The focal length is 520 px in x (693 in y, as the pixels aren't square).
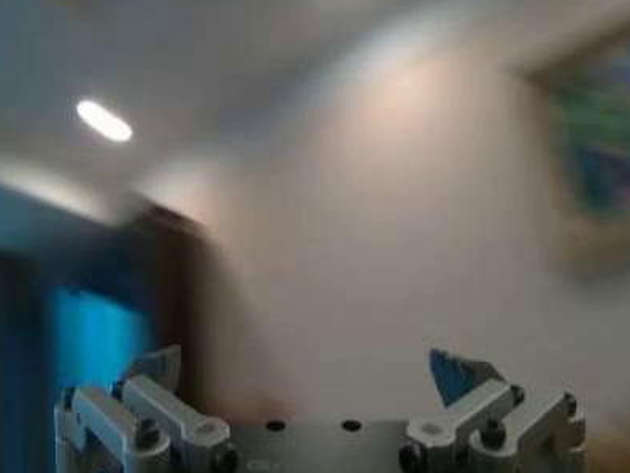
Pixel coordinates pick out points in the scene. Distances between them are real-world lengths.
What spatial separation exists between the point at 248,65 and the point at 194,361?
4.047 feet

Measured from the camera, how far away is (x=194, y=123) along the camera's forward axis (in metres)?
3.08

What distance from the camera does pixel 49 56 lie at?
243.6cm

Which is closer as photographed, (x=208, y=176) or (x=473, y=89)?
(x=473, y=89)

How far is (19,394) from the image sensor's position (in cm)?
347.7

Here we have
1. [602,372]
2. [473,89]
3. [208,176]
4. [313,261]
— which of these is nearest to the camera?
[602,372]

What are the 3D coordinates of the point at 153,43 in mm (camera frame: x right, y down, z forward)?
(-822, -731, 2504)

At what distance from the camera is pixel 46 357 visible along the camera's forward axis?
3.38 metres

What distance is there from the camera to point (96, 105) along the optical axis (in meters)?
2.79

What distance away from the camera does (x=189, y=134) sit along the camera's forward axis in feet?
10.35

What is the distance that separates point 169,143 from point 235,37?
2.881 ft

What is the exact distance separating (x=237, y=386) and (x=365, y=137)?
1.18 meters

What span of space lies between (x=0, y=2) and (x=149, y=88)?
807 millimetres

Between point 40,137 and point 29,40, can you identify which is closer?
point 29,40

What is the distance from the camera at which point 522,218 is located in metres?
2.12

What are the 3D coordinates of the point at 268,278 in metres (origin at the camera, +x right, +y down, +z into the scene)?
(-0.255, 0.163, 2.759)

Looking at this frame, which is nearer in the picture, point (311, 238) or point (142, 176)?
point (311, 238)

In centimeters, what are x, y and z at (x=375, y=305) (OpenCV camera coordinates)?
(26.5, 23.0, 239.7)

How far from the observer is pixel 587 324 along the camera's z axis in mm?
1945

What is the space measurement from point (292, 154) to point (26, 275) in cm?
249.3

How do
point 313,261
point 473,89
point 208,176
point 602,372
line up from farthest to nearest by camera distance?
point 208,176 → point 313,261 → point 473,89 → point 602,372

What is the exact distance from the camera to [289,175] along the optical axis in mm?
2800

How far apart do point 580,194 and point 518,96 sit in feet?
1.29
